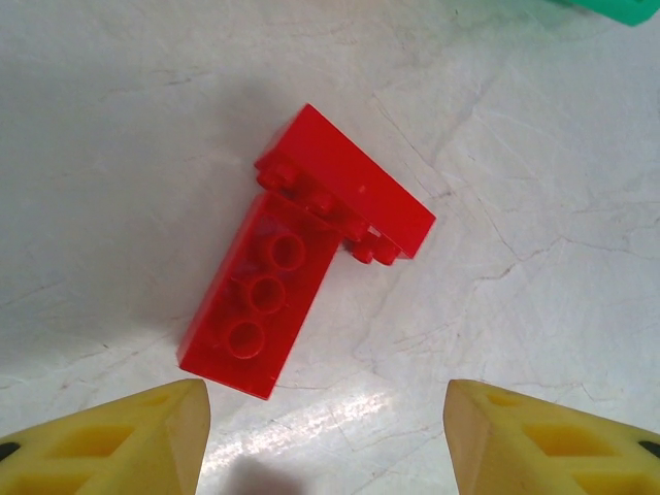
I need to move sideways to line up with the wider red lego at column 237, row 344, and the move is 0.029 meters left.
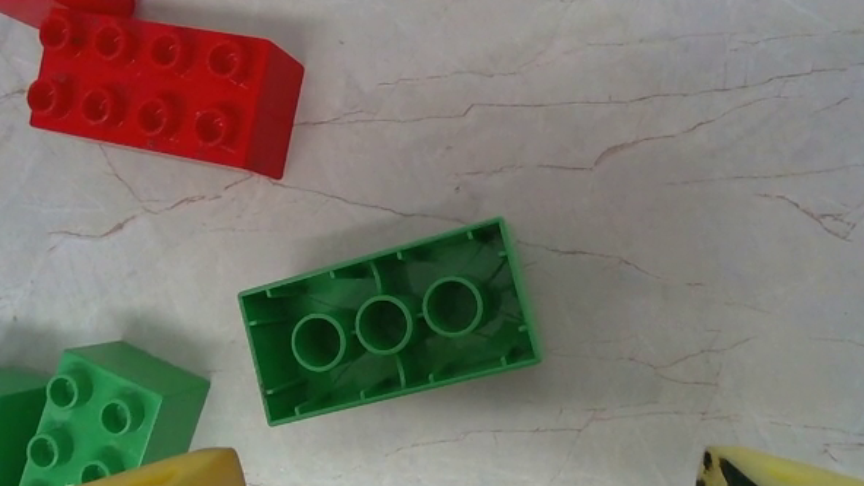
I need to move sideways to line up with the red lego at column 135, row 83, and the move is 0.083 meters left.
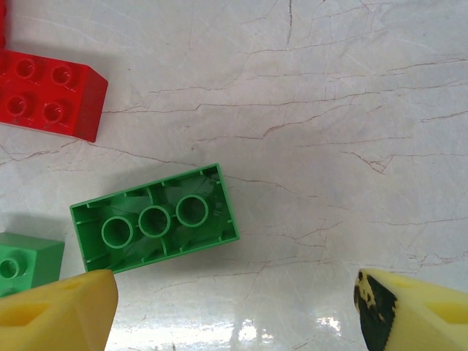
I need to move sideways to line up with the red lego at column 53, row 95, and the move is 0.078 meters left.
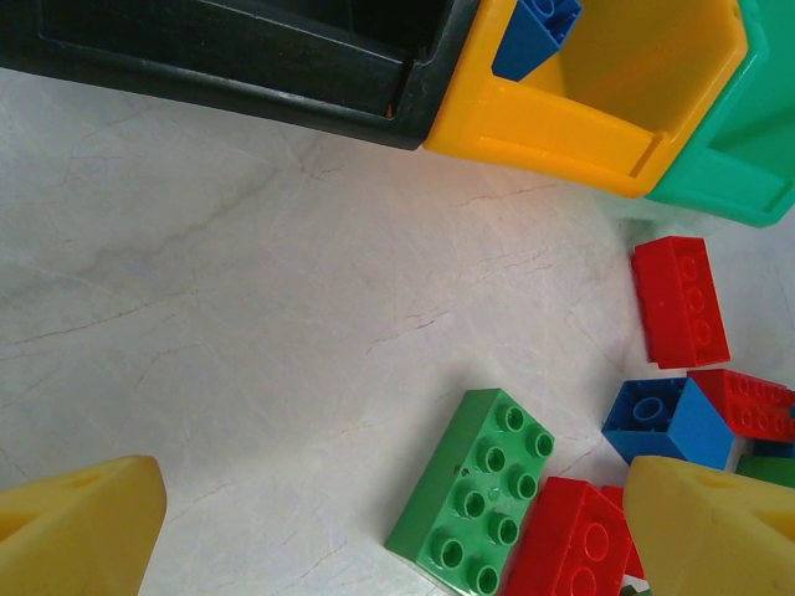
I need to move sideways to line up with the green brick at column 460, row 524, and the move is 0.021 meters right.
